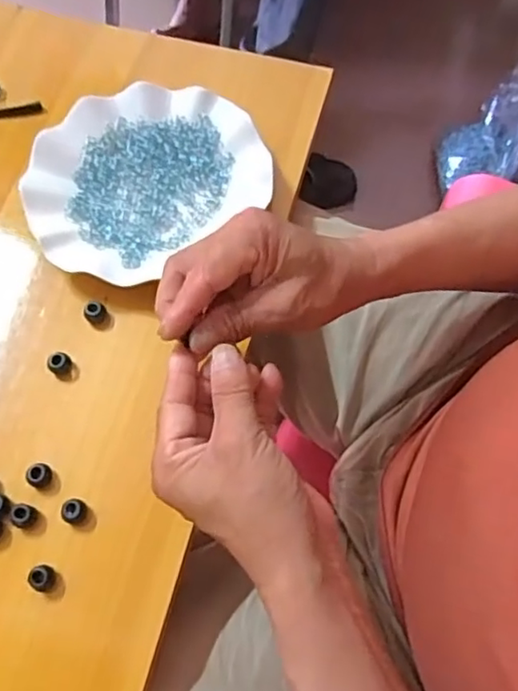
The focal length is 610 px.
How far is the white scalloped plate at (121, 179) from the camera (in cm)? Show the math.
Edges: (19, 184), (273, 184)
True span ≈ 19.8 cm
Span in pixels = 273 - 19 = 254 px
Depth = focal length * true span / span in pixels = 610 * 19.8 / 254 = 47.6 cm
